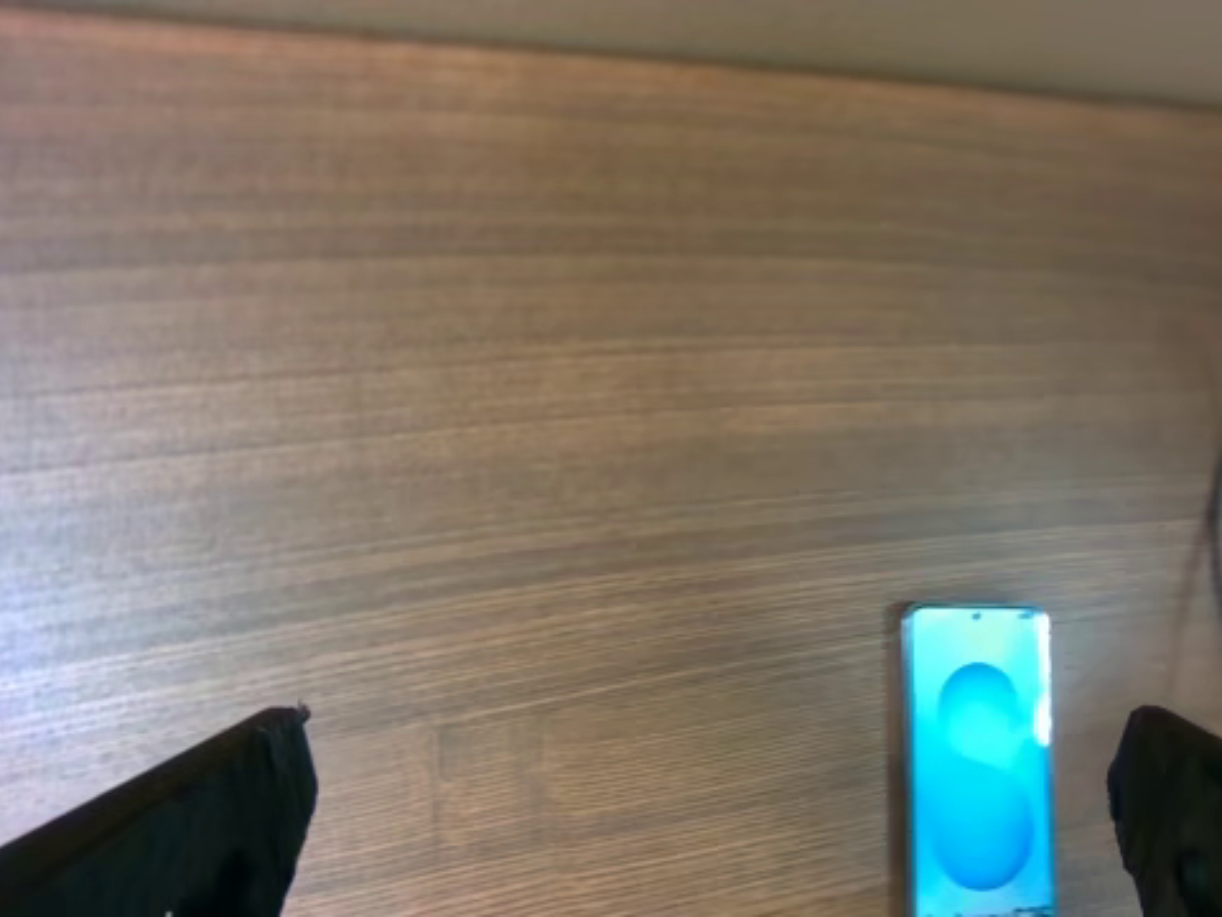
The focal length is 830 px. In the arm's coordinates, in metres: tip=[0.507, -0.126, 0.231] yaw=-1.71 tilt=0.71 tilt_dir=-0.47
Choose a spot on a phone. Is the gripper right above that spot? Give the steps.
Phone: pixel (976, 648)
Going straight down, the gripper lands at: (548, 669)
Gap right in the image: about 0.187 m
Gap up in the image: about 0.010 m
Image right, in the arm's axes = (cos(yaw), sin(yaw)) = (cos(-1.71), sin(-1.71)) = (-0.139, -0.990)
Image up, in the arm's axes = (-sin(yaw), cos(yaw)) = (0.990, -0.139)
Move = gap right * image right + gap up * image up = 0.187 * (-0.139, -0.990) + 0.010 * (0.990, -0.139) = (-0.016, -0.187) m
New position = tip + move = (0.507, -0.126) + (-0.016, -0.187) = (0.491, -0.313) m
Length of the move = sqrt((-0.016)^2 + (-0.187)^2) = 0.188 m
Lined up (within 0.02 m)? 0.188 >= 0.02, so no
